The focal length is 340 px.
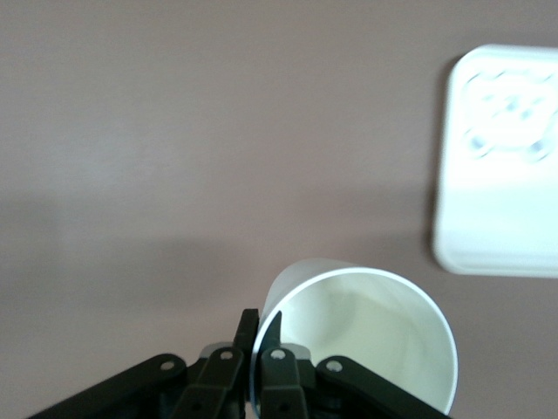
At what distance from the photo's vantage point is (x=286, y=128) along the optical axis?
335mm

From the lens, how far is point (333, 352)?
210 mm

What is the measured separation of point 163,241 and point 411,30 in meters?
0.324

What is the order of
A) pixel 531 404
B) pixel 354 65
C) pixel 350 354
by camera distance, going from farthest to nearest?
pixel 531 404, pixel 354 65, pixel 350 354

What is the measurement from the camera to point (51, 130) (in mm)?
328

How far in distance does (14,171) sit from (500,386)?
1.823 feet

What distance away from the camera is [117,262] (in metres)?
0.343

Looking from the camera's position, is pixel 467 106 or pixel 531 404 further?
pixel 531 404

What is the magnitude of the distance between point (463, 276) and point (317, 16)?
30.3 centimetres

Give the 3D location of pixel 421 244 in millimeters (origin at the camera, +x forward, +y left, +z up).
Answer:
(350, -145, -33)

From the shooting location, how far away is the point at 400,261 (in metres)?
0.351

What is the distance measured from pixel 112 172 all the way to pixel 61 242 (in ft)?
0.293

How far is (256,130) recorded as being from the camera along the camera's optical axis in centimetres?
33.4

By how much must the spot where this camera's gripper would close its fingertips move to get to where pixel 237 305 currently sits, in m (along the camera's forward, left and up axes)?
(0.187, 0.036, -0.033)

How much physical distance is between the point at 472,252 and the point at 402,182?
0.341 ft

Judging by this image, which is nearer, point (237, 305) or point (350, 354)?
point (350, 354)

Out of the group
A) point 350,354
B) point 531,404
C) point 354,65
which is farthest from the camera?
point 531,404

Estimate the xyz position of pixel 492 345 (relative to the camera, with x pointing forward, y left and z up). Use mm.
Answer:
(363, -228, -143)

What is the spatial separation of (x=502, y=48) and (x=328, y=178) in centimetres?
21.3

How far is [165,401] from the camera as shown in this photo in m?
0.108

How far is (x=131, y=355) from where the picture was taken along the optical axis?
35.3 centimetres

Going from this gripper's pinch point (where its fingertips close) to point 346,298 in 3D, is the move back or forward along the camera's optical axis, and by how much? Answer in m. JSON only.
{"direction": "forward", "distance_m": 0.049}

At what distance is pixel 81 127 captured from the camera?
0.328 m

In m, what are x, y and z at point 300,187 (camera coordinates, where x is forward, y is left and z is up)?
(0.341, -0.019, 0.026)

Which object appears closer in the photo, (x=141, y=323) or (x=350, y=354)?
(x=350, y=354)

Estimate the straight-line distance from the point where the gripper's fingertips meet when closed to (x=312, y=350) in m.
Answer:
0.061

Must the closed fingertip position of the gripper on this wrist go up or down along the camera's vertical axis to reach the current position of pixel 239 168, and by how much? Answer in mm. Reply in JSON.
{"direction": "up", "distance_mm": 107}
